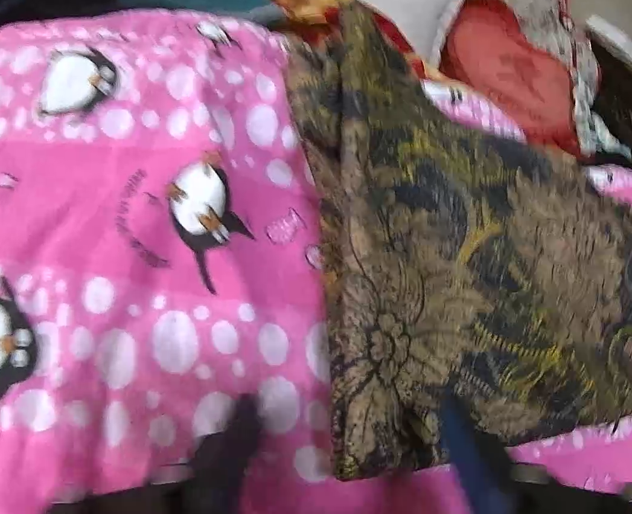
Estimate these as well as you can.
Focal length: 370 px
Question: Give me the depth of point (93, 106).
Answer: 0.157 m.

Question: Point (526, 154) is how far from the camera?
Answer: 0.223 m.

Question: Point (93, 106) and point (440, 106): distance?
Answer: 0.368 m.

